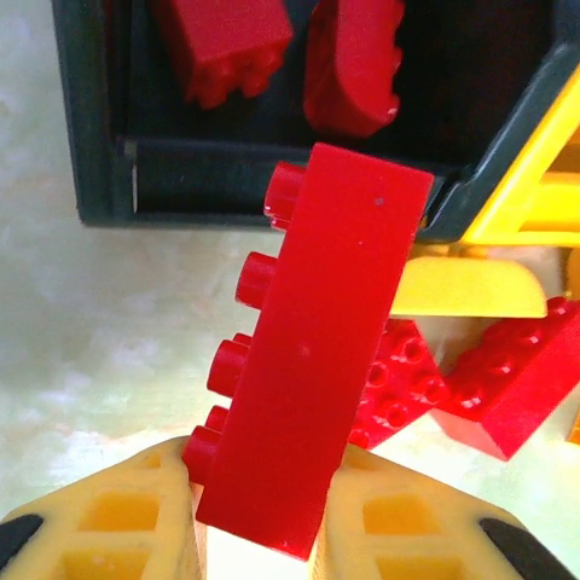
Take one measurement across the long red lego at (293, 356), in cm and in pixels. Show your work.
Real size ≈ 6.2 cm
Edge pixels: (235, 534), (360, 155)
Apparent size = sqrt((360 - 235)^2 + (534 - 155)^2) = 399 px
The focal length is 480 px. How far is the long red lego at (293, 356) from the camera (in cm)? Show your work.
Distance from the camera = focal length * real size / apparent size = 480 * 6.2 / 399 = 7.5 cm
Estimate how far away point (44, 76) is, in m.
0.158
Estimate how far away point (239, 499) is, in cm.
7.3
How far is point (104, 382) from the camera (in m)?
0.160
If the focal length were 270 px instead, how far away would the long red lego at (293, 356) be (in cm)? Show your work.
Distance from the camera = focal length * real size / apparent size = 270 * 6.2 / 399 = 4.2 cm
